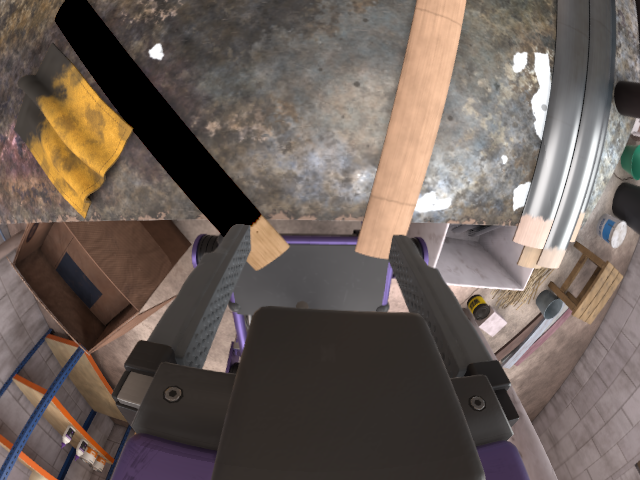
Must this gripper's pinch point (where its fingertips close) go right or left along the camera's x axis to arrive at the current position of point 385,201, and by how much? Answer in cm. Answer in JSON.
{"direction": "right", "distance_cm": 7.0}

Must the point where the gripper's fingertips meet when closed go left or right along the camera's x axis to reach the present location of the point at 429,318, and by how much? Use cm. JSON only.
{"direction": "right", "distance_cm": 4.1}

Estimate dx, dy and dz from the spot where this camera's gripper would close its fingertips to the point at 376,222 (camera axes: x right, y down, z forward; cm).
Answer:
(6.2, -2.1, 15.4)

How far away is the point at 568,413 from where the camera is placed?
154.7 cm

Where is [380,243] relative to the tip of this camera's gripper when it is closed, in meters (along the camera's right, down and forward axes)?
(0.069, 0.003, 0.164)

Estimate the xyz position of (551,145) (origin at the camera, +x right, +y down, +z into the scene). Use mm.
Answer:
(287, -117, 274)

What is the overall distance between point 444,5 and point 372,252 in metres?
0.29

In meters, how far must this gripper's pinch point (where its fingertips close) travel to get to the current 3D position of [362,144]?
0.17

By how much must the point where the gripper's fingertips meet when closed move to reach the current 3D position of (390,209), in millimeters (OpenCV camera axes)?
(76, -35, 146)

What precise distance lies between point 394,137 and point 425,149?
0.119 ft

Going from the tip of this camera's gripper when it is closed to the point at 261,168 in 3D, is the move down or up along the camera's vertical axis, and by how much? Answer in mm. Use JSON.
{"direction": "up", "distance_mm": 78}

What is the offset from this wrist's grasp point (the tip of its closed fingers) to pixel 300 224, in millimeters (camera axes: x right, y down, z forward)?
(-74, -60, 940)

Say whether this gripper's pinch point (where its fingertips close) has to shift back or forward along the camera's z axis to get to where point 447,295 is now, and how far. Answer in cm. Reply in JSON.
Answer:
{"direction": "back", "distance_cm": 5.7}

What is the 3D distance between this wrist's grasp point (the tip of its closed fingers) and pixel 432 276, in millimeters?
68

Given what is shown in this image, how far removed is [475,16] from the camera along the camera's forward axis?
22.5 cm

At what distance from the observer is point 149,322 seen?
134.1 centimetres

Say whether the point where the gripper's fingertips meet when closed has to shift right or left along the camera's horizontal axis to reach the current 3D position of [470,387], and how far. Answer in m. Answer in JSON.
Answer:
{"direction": "right", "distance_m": 0.035}

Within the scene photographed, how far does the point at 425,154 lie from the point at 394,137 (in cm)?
3.9

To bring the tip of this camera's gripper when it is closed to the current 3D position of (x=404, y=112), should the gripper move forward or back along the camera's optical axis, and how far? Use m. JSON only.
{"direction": "forward", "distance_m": 0.103}

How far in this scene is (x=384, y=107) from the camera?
10.87 inches
